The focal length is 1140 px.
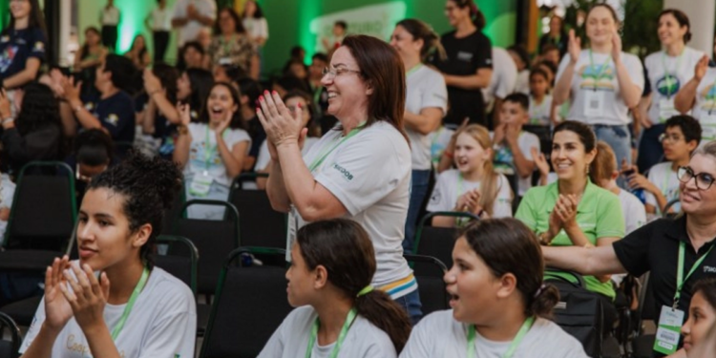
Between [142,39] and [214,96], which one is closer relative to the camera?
[214,96]

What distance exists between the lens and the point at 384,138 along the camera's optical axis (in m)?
3.27

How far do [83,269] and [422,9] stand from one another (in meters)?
11.4

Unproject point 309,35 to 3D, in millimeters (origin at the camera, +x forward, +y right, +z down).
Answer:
(14562, -618, -1834)

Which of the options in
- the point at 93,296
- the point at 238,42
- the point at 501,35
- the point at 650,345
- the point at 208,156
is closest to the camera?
the point at 93,296

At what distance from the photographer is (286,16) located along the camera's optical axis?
14641 mm

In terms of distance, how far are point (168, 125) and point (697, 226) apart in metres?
5.52

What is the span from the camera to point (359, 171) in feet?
10.5

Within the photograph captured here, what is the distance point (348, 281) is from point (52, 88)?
5242mm

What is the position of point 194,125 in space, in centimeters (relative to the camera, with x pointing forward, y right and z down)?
(720, -104, -34)

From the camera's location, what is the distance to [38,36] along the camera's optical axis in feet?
27.3

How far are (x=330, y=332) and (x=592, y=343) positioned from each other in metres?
1.11

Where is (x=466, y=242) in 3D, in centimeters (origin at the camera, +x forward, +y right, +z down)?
(295, 28, 17)

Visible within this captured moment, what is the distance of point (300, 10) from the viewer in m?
14.6

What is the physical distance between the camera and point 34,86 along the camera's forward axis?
7250 millimetres

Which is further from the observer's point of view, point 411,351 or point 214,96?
point 214,96

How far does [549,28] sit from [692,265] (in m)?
9.58

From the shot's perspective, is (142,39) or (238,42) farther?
(142,39)

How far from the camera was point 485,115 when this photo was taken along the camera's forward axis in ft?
27.6

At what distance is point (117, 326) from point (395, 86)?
1059mm

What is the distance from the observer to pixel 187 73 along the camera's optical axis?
8547mm

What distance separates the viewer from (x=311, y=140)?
7.02 m

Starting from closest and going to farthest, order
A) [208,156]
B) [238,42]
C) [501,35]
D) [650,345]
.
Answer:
[650,345] < [208,156] < [238,42] < [501,35]
